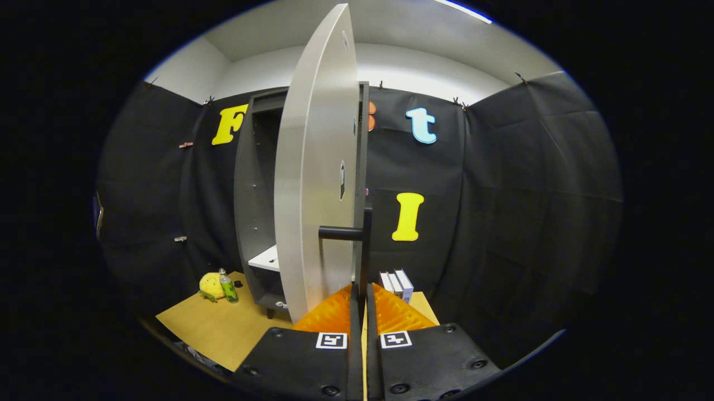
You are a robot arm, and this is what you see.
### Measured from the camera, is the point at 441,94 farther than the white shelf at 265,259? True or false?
True.

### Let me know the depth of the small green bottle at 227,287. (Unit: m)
0.542 m.

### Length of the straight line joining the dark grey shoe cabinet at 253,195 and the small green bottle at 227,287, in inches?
19.0 in.

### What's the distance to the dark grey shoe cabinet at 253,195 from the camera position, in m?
0.498 m.

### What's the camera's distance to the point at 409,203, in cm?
83.6 cm.

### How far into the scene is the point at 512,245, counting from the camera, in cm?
53.0 cm.

